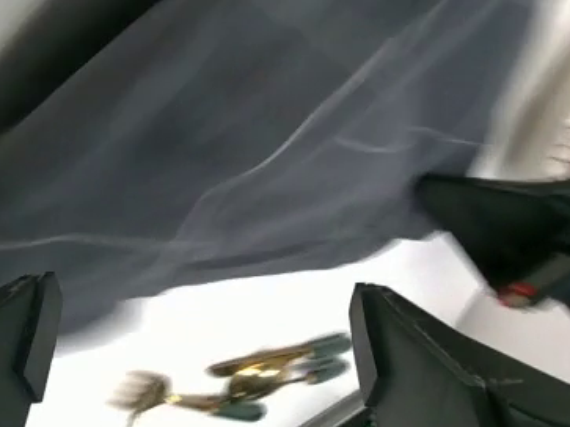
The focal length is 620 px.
range delta the spot at (405, 294) minus the spot at (209, 25) (cm) ... 41.0
farther of the spot at (87, 275) and the spot at (173, 322) ... spot at (173, 322)
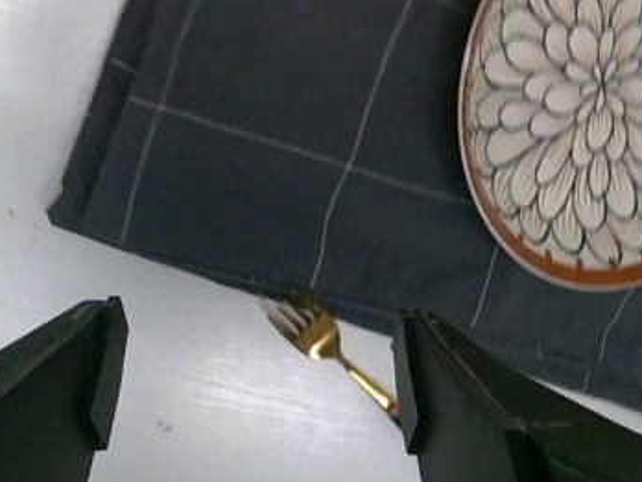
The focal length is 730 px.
range delta the spot at (259, 313) minus the spot at (124, 72) (cm) ... 6.1
farther of the spot at (458, 322) and the spot at (45, 466) ... spot at (458, 322)
